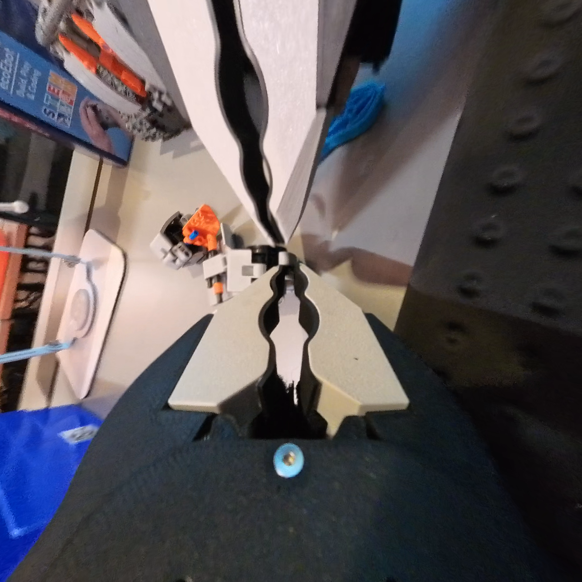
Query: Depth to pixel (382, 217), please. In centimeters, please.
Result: 14.5 cm
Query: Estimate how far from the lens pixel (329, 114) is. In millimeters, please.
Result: 85 mm
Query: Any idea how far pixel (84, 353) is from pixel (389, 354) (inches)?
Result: 17.5 in
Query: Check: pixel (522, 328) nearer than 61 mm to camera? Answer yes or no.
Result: no
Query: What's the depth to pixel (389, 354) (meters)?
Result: 0.077 m
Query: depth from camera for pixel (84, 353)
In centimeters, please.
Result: 36.0 cm
